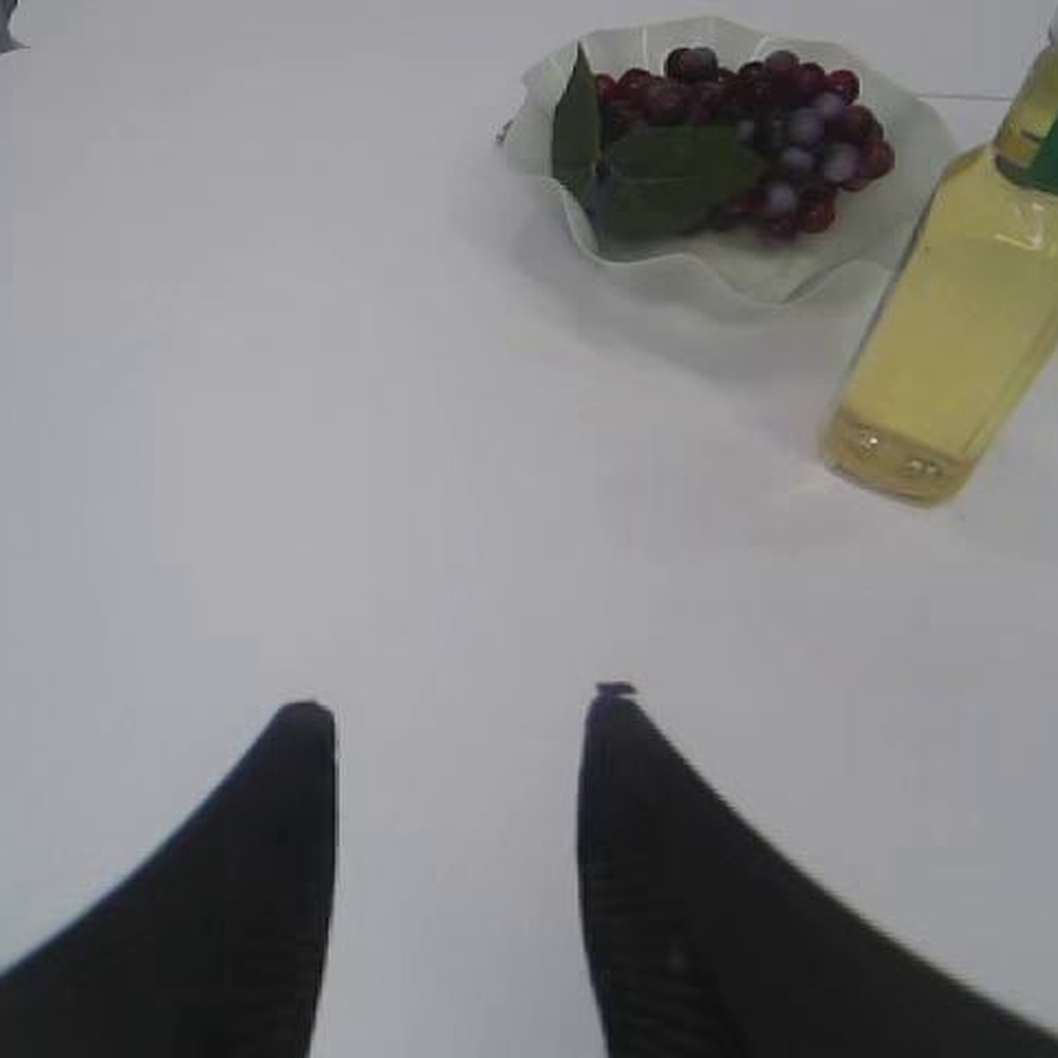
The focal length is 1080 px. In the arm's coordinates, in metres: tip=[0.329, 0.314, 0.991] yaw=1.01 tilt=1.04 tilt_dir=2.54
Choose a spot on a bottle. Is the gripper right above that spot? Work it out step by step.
Bottle: at (1021, 230)
Spot straight below the gripper: below the image
Offset right in the image ≈ 0.192 m
Offset up in the image ≈ 0.238 m
Image right, in the arm's axes = (cos(yaw), sin(yaw)) = (cos(1.01), sin(1.01)) = (0.532, 0.847)
Image up, in the arm's axes = (-sin(yaw), cos(yaw)) = (-0.847, 0.532)
Move = offset right × image right + offset up × image up = 0.192 × (0.532, 0.847) + 0.238 × (-0.847, 0.532) = (-0.099, 0.289) m
New position = tip + move = (0.329, 0.314) + (-0.099, 0.289) = (0.230, 0.603) m
Length of the move = √((-0.099)² + 0.289²) = 0.305 m
Lined up (within 0.02 m)? 0.305 ≥ 0.02, so no
